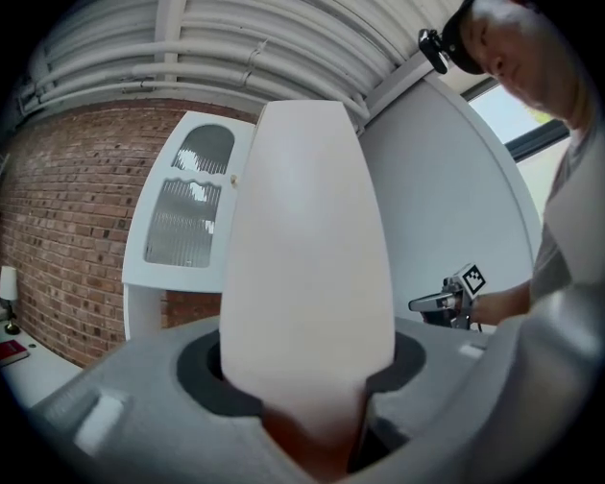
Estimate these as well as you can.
Question: Between the point at (421, 164) and the point at (195, 128), what's closest to the camera?
Answer: The point at (195, 128).

Question: Of the two, the point at (393, 221) and the point at (179, 227), which one is farther back?
Answer: The point at (393, 221).

Question: How far from the camera would you say the point at (179, 162) is, in cm? No need to be exact.
Answer: 35 cm.

